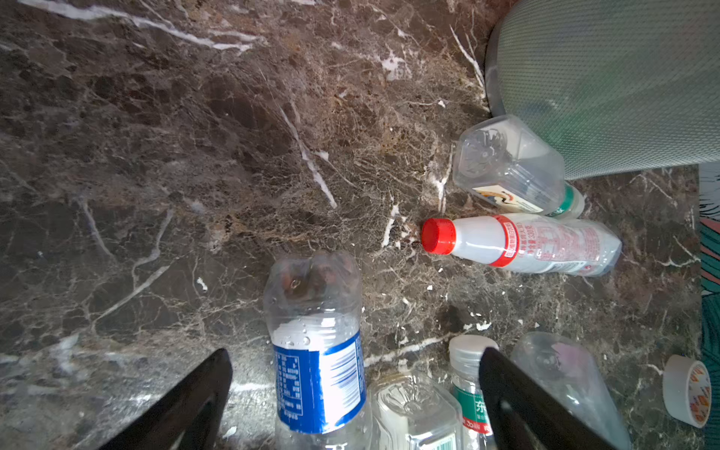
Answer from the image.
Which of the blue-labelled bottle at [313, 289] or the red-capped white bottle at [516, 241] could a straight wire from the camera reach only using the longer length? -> the red-capped white bottle
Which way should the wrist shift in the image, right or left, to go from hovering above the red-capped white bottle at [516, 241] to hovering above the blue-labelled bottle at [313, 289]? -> left
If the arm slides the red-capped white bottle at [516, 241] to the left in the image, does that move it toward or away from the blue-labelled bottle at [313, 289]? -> toward
